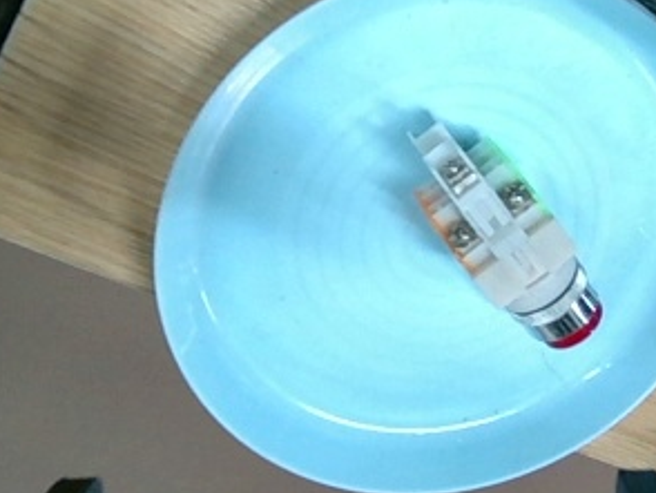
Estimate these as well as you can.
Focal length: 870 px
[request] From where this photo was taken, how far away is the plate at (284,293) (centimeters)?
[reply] ~27.7 centimeters
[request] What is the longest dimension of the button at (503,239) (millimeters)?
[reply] ~82 millimeters
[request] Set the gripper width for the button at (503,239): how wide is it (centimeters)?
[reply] ~2.8 centimeters
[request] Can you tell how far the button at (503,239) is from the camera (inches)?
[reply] ~9.8 inches
